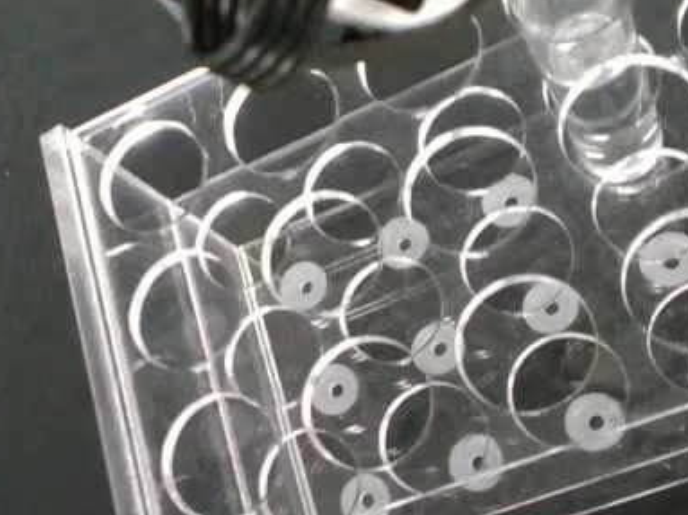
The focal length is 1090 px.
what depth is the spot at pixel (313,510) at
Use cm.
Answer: about 22.6 cm
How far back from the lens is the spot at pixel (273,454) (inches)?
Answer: about 8.7 in
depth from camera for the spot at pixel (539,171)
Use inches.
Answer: about 9.0 in
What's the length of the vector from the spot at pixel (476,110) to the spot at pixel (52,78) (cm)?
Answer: about 11.4 cm
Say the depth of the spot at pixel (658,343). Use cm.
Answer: about 21.1 cm
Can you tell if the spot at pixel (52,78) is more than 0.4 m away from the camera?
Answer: no
